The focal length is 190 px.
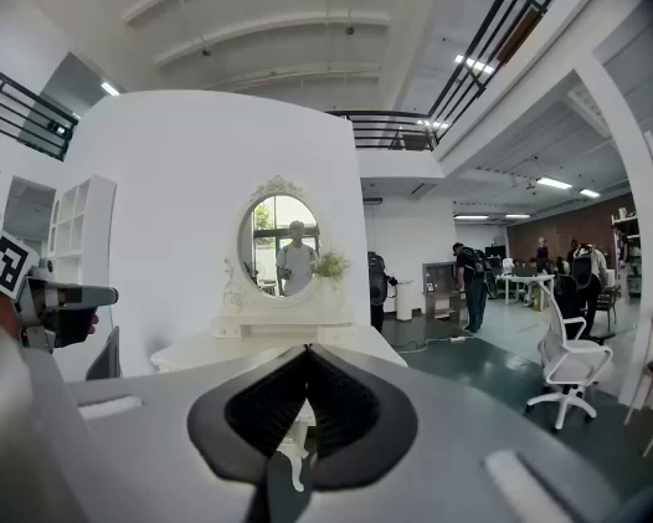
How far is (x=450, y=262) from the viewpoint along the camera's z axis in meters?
4.231

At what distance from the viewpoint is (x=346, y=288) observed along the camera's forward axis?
1.102 m

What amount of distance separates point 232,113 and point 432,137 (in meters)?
3.613

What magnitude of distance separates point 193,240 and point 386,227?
13.301ft

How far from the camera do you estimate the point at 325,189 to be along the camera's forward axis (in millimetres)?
1103

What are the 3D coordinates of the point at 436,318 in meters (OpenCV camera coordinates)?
(2.615, 1.359, 4.100)

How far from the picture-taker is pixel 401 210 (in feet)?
14.227

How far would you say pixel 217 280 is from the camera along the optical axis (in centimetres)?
106.0

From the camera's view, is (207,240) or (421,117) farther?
(421,117)

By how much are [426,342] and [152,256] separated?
11.968ft

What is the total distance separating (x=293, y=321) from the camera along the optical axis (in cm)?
100.2

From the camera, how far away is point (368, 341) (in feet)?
2.921

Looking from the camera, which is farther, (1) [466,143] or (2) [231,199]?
(1) [466,143]

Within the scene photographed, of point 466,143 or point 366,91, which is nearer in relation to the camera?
point 466,143

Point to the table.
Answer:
[277, 343]

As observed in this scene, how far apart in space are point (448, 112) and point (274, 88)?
402.1cm

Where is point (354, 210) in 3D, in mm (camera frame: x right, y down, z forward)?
(172, -308, 1113)

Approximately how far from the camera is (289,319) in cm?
101.1
